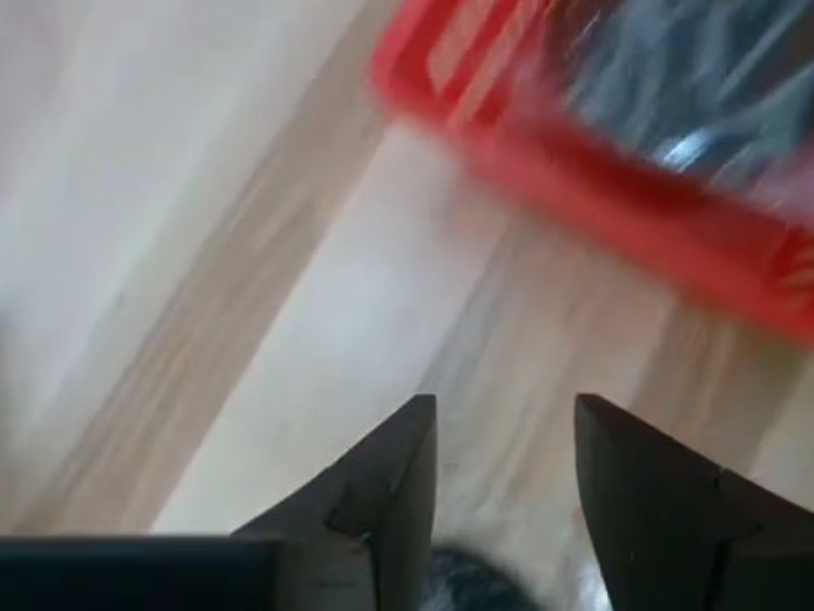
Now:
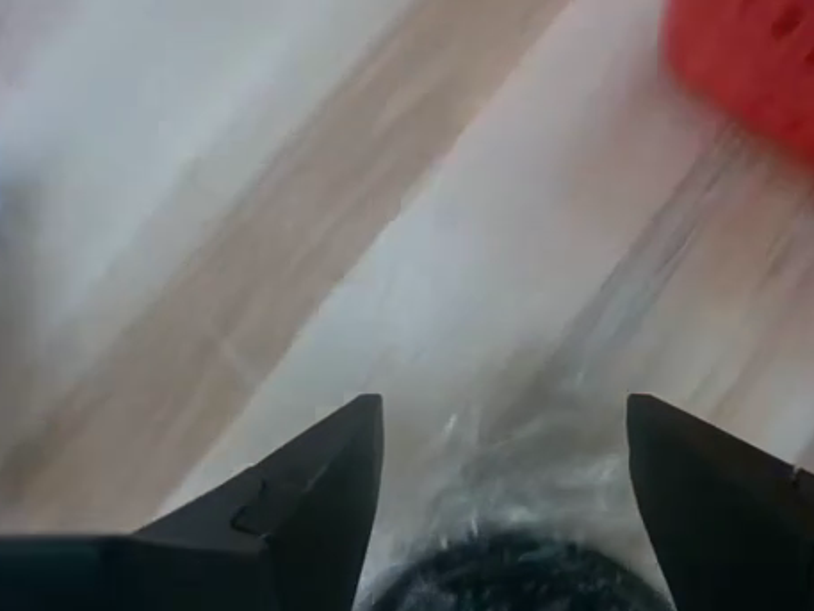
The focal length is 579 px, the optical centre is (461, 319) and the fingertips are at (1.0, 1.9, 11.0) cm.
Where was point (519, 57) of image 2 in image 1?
[359, 177]
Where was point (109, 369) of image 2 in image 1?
[74, 462]
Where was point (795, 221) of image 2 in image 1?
[581, 275]
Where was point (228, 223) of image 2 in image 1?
[153, 335]
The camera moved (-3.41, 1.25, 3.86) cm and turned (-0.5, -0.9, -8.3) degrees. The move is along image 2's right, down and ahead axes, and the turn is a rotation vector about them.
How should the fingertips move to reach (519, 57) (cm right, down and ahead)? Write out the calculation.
Match in image 1: (359, 177)
Lens distortion: small
With the camera's turn undone = (359, 177) rotated by (0.5, 0.9, 8.3) degrees = (390, 159)
Disparity in x = 390 − 519 = -129 px
Pixels from centre = 390 − 461 = -71 px
Depth = (focal length × move right − pixels from centre × move ahead) ÷ disparity = (579 × (-3.41) − (-71) × 3.86) ÷ (-129) = (-1974.39 − (-274.06)) ÷ (-129) = -1700.33 ÷ (-129) = 13.2 cm
Right of the camera = (x − centre x) × depth ÷ focal length = (519 − 461) × 13.2 ÷ 579 = 1.3 cm
Down from the camera = (y − centre y) × depth ÷ focal length = (57 − 319) × 13.2 ÷ 579 = -6.0 cm
Offset = (right, down, depth) − fingertips = (1.3, -6.0, 13.2) − (1.0, 1.9, 11.0) = (0.3, -7.9, 2.2) cm
Between the fingers? no
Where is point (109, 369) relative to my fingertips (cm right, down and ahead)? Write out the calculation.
Match in image 1: (74, 462)
Lens distortion: small
With the camera's turn undone = (74, 462) rotated by (0.5, 0.9, 8.3) degrees = (72, 399)
Disparity in x = 72 − 109 = -37 px
Pixels from centre = 72 − 461 = -389 px
Depth = (focal length × move right − pixels from centre × move ahead) ÷ disparity = (579 × (-3.41) − (-389) × 3.86) ÷ (-37) = (-1974.39 − (-1501.54)) ÷ (-37) = -472.85 ÷ (-37) = 12.8 cm
Right of the camera = (x − centre x) × depth ÷ focal length = (109 − 461) × 12.8 ÷ 579 = -7.8 cm
Down from the camera = (y − centre y) × depth ÷ focal length = (369 − 319) × 12.8 ÷ 579 = 1.1 cm
Offset = (right, down, depth) − fingertips = (-7.8, 1.1, 12.8) − (1.0, 1.9, 11.0) = (-8.8, -0.8, 1.8) cm
Between the fingers? no
